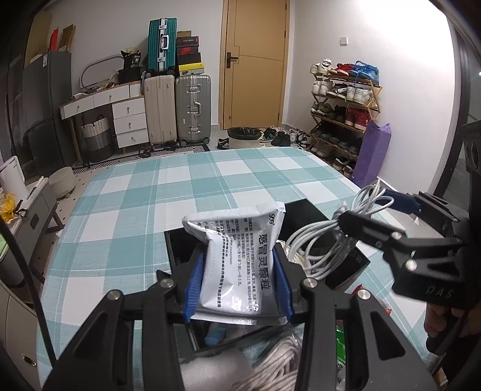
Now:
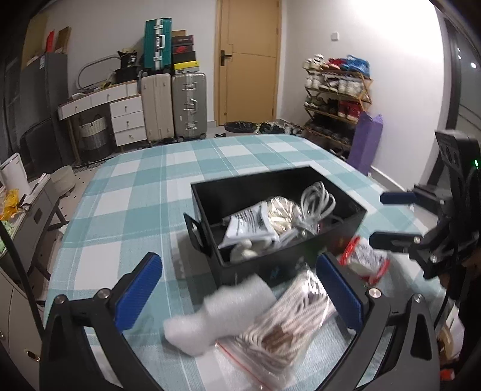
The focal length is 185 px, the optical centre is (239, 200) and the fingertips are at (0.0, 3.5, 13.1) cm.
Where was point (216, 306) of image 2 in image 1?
[191, 377]
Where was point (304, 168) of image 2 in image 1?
[300, 201]
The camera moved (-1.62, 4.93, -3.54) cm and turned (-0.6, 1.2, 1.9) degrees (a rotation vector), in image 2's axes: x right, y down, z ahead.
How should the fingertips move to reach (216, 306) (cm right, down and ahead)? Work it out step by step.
Same point in image 1: (191, 377)
Lens distortion: too large to triangulate
Depth ≈ 12.3 cm
Right of the camera ≈ -1.8 cm
Down from the camera ≈ 8.1 cm
From the fingertips = (right, down, depth) − fingertips = (-1.8, 8.1, 12.3) − (0.0, 3.5, 13.1) = (-1.8, 4.6, -0.8) cm
Between the fingers? no
